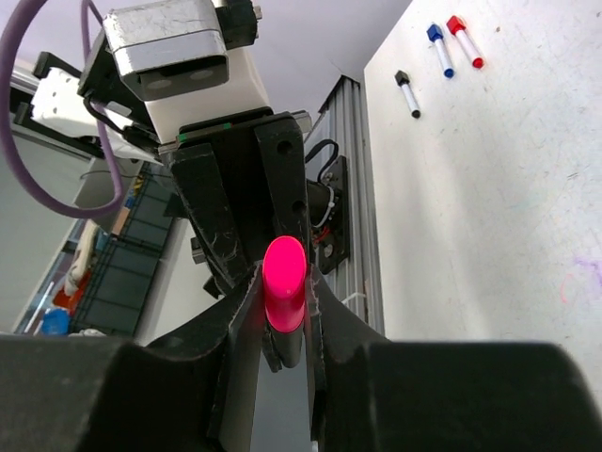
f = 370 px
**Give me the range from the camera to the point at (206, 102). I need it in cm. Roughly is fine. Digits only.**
18

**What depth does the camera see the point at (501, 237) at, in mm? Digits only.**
275

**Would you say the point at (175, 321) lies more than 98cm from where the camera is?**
Yes.

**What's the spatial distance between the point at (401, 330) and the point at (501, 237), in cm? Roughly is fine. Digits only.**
12

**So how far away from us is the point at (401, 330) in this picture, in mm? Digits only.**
342

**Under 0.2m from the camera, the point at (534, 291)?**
No.

